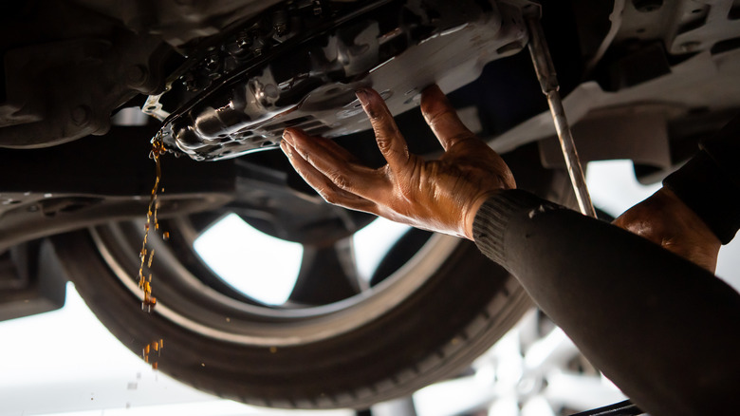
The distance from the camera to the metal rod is 103 centimeters.
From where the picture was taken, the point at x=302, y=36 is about 94 centimeters away.
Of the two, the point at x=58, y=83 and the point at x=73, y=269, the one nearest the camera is the point at x=58, y=83.
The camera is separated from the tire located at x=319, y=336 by 136 centimeters.
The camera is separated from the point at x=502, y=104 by 121 centimeters.
